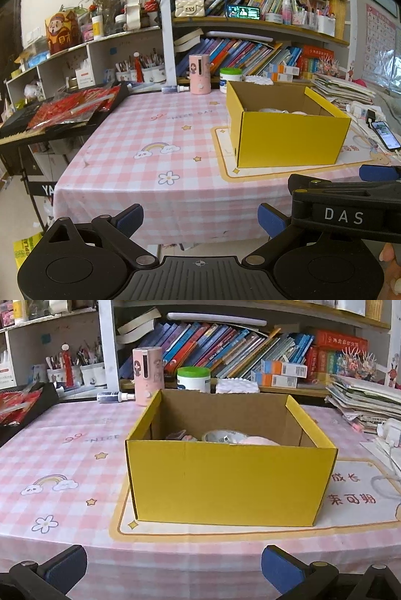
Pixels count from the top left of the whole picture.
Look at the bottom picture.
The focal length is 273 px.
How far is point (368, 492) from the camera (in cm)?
38.6
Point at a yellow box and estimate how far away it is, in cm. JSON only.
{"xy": [231, 485], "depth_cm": 30.4}
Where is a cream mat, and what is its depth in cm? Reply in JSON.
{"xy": [364, 514], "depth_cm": 34.1}
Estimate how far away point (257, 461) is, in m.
0.282
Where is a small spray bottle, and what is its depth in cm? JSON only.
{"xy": [115, 397], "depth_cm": 77.2}
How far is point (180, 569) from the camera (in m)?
0.324
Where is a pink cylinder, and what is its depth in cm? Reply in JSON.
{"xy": [148, 376], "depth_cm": 68.9}
